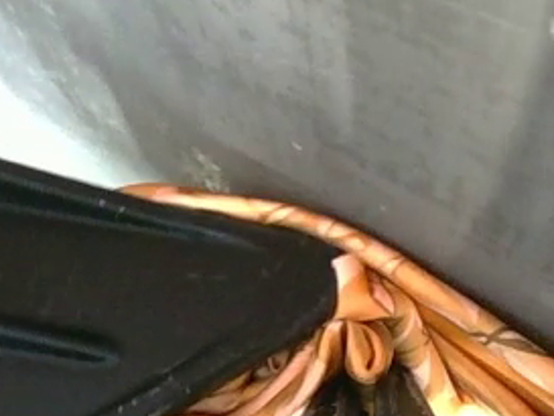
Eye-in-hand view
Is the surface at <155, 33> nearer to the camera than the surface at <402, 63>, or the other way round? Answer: the surface at <402, 63>
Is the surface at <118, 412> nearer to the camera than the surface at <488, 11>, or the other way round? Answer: the surface at <488, 11>
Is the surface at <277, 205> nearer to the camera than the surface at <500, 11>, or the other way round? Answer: the surface at <500, 11>
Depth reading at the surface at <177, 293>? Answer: ~120 mm
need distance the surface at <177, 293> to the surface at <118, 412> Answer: ~19 mm
